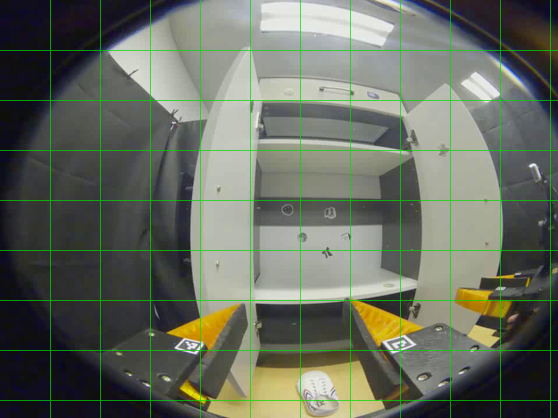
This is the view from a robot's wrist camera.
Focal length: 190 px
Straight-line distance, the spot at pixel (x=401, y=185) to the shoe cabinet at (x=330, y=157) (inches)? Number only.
10.7
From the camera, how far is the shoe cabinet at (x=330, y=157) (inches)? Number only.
21.2
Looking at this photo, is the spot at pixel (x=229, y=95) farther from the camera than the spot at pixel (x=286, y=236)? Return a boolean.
False
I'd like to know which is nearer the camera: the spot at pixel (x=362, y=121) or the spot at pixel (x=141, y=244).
spot at pixel (x=362, y=121)
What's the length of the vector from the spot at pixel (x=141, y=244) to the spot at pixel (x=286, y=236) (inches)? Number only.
26.6
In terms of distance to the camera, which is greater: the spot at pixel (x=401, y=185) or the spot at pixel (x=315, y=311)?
spot at pixel (x=315, y=311)
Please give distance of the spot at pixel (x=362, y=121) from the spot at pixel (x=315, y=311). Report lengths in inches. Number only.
33.5
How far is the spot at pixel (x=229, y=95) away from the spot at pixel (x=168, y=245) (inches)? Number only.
29.0
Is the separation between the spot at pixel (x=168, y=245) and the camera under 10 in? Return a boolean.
False
